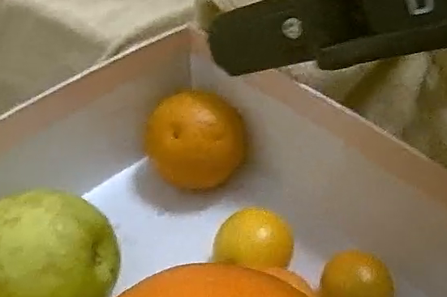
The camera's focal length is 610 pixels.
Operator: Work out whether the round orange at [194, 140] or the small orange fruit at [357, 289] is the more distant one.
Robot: round orange
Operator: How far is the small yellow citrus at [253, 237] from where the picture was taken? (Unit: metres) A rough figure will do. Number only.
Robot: 0.24
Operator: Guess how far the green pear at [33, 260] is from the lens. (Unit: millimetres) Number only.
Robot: 210
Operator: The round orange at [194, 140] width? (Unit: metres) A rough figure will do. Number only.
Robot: 0.05
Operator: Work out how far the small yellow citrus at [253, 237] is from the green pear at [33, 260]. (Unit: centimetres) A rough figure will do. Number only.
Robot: 9
